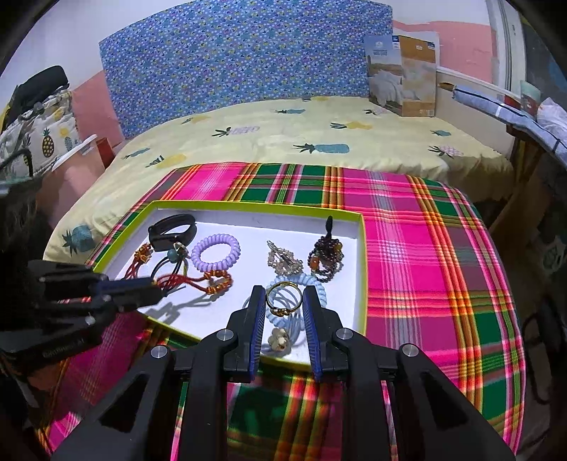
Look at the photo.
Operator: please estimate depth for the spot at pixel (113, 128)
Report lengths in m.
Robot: About 1.001m from the camera.
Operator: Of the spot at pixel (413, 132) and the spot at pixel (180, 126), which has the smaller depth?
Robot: The spot at pixel (413, 132), I think.
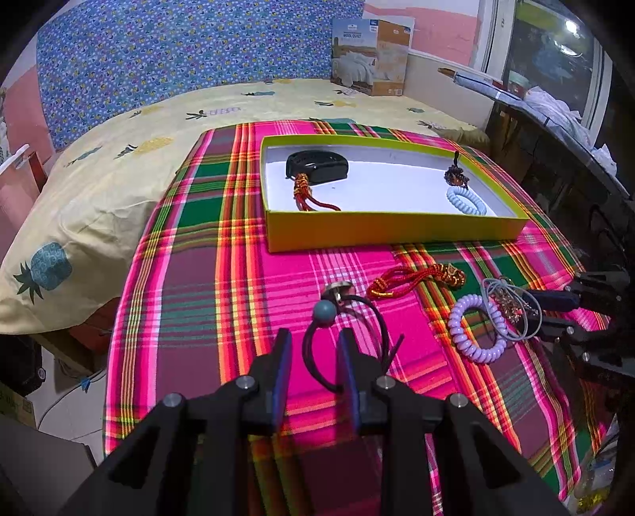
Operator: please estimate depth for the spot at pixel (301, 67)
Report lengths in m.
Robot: About 1.111m from the camera.
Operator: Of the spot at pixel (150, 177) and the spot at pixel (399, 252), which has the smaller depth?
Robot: The spot at pixel (399, 252), I think.
